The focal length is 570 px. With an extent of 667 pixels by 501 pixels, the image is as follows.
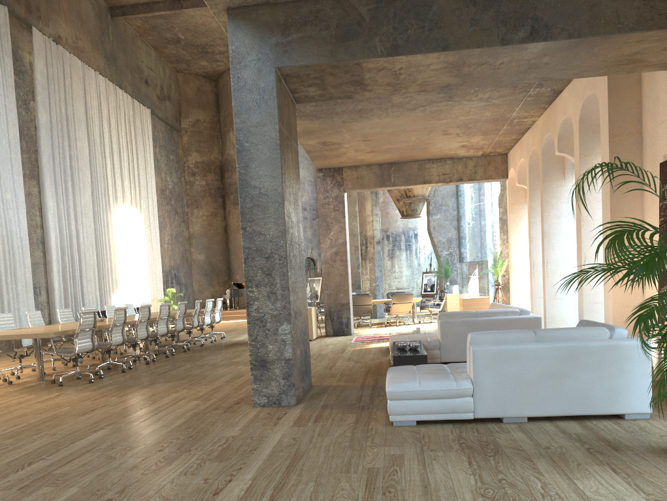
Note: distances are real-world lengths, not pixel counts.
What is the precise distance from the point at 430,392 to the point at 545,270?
6.37 m

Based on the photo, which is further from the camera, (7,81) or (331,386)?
(7,81)

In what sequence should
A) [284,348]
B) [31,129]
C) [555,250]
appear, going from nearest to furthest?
1. [284,348]
2. [555,250]
3. [31,129]

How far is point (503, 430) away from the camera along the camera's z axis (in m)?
4.20

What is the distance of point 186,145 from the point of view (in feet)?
92.5

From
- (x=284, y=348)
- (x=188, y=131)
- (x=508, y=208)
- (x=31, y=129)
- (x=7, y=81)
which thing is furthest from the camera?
(x=188, y=131)

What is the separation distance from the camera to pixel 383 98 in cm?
876

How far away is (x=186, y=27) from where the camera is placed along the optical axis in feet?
78.1

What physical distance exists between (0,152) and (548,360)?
1458cm

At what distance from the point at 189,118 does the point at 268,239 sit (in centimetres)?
2432

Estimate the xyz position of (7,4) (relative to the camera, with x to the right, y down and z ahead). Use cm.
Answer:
(-846, -631, 1591)

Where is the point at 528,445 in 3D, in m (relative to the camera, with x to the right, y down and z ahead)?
(1.34, 1.32, 3.78)

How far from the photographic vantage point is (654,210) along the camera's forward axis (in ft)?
22.0

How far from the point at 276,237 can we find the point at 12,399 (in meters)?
4.03

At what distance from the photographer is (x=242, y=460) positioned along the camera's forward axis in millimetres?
3791

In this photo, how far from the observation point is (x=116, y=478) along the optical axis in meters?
3.55

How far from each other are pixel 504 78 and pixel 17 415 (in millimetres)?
6240

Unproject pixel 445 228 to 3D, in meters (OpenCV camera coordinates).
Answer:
(3.74, -0.71, 19.49)

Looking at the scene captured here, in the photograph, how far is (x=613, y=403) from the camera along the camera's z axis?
434cm

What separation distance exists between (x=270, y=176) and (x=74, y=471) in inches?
124

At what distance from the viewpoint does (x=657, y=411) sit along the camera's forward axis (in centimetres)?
455

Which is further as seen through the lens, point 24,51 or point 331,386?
point 24,51

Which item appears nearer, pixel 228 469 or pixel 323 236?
pixel 228 469
